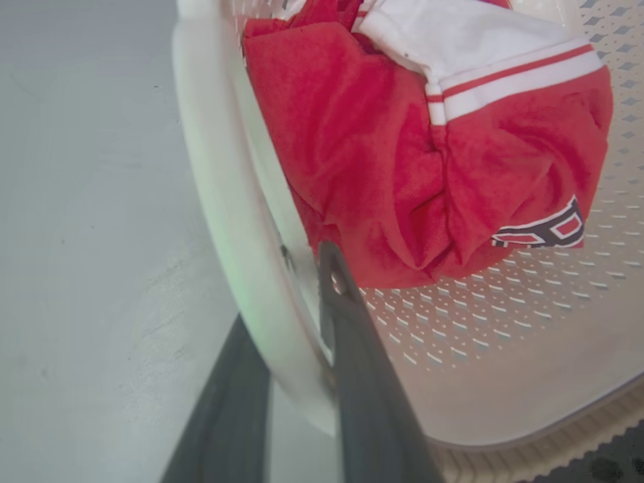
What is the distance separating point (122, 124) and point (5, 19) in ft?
0.301

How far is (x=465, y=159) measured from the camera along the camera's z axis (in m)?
0.174

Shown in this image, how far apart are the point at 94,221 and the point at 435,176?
0.226 meters

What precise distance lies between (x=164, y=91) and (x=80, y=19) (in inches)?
2.57

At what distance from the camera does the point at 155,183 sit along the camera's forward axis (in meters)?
0.223

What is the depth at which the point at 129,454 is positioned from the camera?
10.06 inches

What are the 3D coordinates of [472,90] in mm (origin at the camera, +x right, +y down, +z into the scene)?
(80, -80, 172)

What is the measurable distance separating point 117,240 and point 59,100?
3.86 inches

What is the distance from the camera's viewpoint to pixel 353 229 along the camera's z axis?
0.186 metres

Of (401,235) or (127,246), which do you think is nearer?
(401,235)

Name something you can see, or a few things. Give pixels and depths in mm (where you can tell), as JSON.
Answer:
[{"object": "perforated basket", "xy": [555, 349]}, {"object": "grey floor", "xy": [19, 235], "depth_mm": 214}]

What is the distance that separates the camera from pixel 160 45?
0.667ft

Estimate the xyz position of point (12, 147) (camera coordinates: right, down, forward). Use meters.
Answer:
(-0.204, -0.062, 0.200)

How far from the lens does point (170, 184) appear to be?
0.225m

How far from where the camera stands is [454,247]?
0.190 meters

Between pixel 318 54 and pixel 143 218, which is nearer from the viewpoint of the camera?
pixel 318 54

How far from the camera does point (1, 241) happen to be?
21.2 cm
